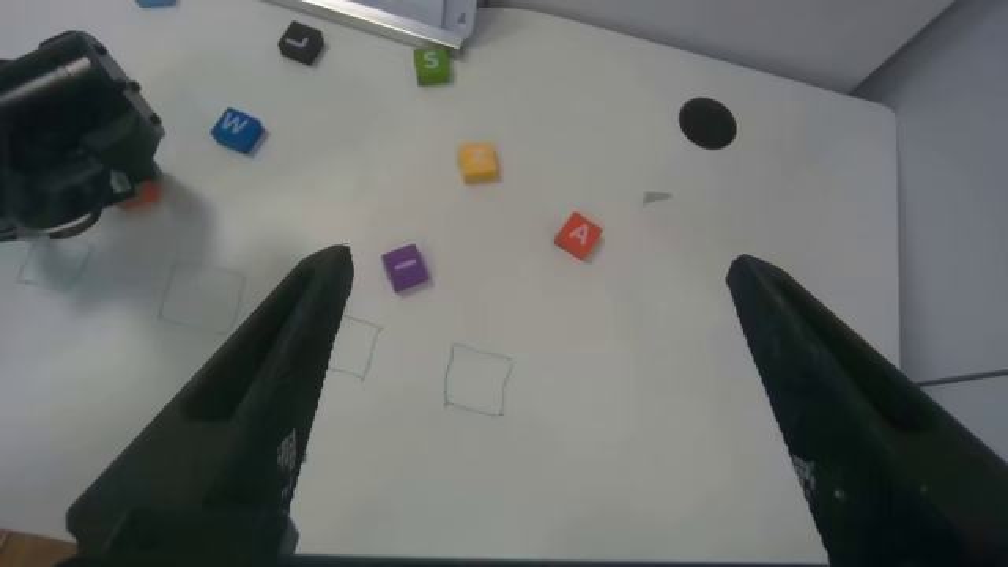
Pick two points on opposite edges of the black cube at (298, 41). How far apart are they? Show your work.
Actual size ≈ 3.5 cm
Edge pixels: (284, 34), (320, 52)
Apparent size = √((320 - 284)² + (52 - 34)²) = 40 px
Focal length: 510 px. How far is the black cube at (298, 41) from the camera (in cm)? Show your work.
Depth = focal length · actual size / apparent size = 510 · 3.5 / 40 = 44.6 cm
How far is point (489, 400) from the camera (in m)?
0.405
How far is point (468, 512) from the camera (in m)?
0.380
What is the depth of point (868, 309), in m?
0.464
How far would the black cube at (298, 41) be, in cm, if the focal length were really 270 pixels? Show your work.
Depth = focal length · actual size / apparent size = 270 · 3.5 / 40 = 23.6 cm
